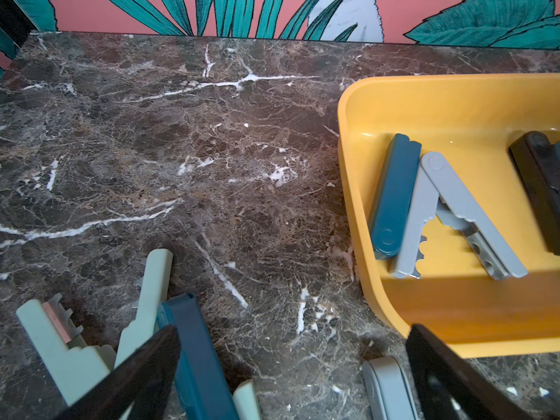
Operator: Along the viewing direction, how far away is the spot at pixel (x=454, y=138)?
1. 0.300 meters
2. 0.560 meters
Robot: 1
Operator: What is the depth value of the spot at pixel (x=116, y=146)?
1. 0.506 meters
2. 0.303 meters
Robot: 2
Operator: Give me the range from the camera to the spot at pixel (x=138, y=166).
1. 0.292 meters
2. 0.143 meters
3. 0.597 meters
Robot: 1
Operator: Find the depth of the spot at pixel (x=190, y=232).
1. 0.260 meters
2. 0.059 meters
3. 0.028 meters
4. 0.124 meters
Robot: 1
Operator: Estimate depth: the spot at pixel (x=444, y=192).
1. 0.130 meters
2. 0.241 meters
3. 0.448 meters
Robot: 2
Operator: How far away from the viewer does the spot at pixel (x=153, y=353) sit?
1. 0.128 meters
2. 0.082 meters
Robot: 2
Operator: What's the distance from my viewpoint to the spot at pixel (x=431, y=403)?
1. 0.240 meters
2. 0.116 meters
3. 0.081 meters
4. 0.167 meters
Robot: 3
